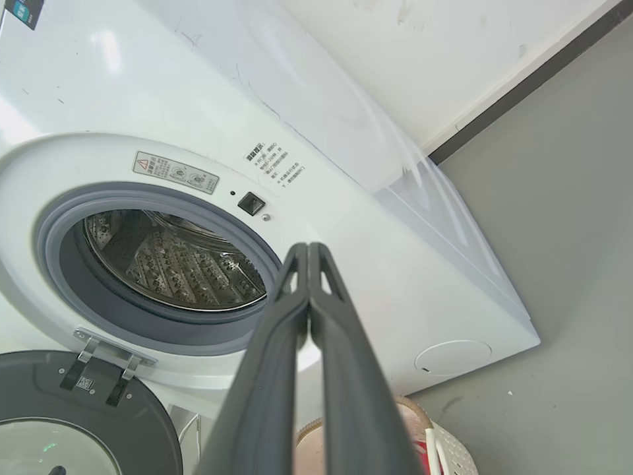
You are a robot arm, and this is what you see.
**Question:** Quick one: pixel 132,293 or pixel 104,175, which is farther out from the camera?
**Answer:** pixel 132,293

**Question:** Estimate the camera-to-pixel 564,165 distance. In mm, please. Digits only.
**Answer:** 646

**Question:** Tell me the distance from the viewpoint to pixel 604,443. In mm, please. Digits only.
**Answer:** 394

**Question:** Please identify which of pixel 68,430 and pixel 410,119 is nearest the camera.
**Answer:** pixel 68,430

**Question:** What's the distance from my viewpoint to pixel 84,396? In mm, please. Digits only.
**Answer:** 497

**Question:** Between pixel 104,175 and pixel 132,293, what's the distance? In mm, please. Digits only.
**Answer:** 314

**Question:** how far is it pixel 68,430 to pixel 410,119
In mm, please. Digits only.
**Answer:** 975

